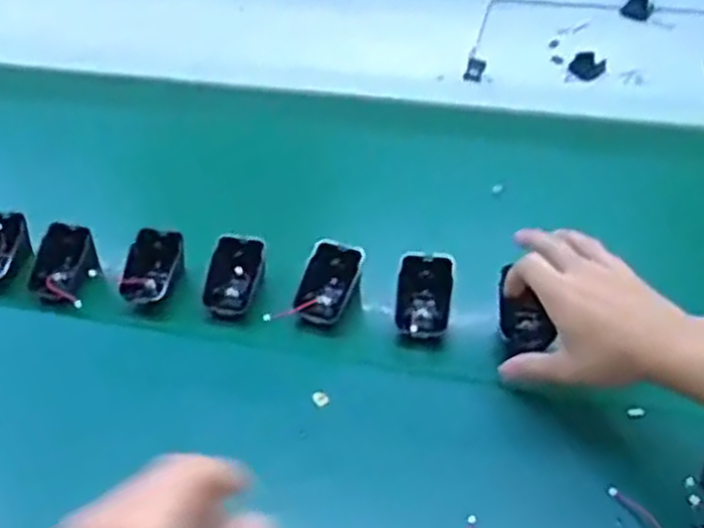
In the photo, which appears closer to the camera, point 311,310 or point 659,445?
point 659,445

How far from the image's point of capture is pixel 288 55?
4.126 feet

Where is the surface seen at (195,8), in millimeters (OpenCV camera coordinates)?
(-257, -411, 1351)

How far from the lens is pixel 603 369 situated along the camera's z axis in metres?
0.52

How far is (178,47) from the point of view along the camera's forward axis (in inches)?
52.01

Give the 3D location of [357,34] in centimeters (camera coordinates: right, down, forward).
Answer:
(0.5, -33.9, 125.2)

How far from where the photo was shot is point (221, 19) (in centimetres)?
137.1

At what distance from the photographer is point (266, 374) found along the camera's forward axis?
2.037 feet

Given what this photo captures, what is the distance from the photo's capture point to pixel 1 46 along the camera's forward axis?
4.117 ft

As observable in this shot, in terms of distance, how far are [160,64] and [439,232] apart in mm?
671

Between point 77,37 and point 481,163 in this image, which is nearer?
point 481,163

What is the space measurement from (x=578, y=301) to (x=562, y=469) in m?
0.12

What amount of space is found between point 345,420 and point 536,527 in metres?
0.16

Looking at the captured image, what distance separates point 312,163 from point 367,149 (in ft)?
0.19

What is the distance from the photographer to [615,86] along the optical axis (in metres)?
0.98

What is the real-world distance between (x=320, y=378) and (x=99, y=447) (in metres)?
0.18

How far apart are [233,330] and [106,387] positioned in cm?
11.4

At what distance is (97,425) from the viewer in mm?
627

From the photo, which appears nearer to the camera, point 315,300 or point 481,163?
point 315,300

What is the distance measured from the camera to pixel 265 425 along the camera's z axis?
60.7 centimetres

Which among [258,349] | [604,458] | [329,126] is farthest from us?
[329,126]

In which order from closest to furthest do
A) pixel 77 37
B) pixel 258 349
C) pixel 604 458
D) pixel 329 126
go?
pixel 604 458 < pixel 258 349 < pixel 329 126 < pixel 77 37

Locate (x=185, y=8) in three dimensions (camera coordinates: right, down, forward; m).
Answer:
(-0.274, -0.412, 1.352)
